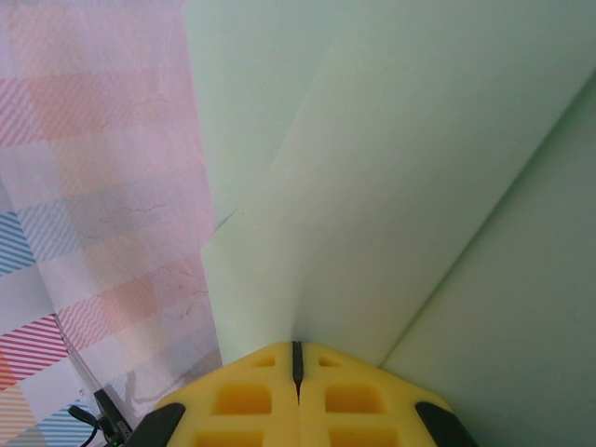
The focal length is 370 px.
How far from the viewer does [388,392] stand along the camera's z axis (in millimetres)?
66

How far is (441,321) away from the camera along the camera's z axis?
2.43 inches

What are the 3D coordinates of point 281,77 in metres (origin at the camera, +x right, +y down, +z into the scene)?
(-0.002, -0.028, 0.069)

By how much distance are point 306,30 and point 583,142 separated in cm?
4.4

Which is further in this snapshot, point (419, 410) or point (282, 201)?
point (282, 201)

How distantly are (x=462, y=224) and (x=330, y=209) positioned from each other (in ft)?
0.083

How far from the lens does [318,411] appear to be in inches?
2.35

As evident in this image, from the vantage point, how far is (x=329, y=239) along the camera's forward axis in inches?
2.92

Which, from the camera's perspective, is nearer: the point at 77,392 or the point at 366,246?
the point at 366,246

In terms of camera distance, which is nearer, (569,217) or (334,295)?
(569,217)

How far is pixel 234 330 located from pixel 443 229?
8.4 cm

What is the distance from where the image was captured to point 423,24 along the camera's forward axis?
0.158 ft

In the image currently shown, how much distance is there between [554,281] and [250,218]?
6.4 centimetres

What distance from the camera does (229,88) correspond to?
0.265 feet

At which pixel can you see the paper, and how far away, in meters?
(372, 186), 0.063 meters

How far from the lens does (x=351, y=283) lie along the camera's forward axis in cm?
7.4

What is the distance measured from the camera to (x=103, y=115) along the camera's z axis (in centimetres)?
14.0

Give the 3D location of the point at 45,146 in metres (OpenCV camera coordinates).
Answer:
(-0.157, -0.050, 0.230)
